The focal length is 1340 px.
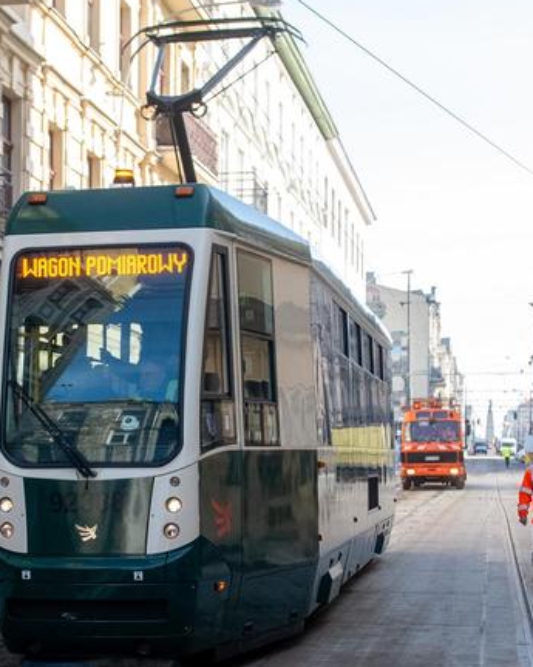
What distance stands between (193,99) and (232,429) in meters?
8.70

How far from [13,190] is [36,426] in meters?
14.0

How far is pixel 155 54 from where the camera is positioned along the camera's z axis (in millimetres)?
31348

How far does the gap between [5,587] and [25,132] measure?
49.1 ft

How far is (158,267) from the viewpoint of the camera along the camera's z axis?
8781 mm

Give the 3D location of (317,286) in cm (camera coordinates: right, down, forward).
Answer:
(43, -39, 1121)

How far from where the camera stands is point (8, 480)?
8665 mm

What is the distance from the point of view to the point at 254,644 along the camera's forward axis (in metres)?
9.51

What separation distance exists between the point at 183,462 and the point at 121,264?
1.42 metres

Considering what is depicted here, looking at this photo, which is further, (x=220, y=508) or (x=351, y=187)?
(x=351, y=187)

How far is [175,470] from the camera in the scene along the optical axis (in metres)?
8.35

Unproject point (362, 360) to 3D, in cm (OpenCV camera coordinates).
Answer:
(105, 30, 1461)

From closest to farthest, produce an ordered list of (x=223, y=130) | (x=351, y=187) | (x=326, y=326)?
(x=326, y=326) → (x=223, y=130) → (x=351, y=187)

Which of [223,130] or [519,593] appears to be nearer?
[519,593]

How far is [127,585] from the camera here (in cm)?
825

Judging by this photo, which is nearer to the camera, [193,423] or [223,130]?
[193,423]

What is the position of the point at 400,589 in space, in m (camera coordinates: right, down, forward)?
(1.49, 2.84, 14.72)

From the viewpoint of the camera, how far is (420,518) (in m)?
30.3

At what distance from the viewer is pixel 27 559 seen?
27.8 ft

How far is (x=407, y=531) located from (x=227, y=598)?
16.7 meters

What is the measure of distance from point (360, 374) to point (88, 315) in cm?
597

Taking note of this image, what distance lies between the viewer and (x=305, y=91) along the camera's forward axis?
54.0 m

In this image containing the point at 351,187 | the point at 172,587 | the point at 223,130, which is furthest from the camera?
the point at 351,187
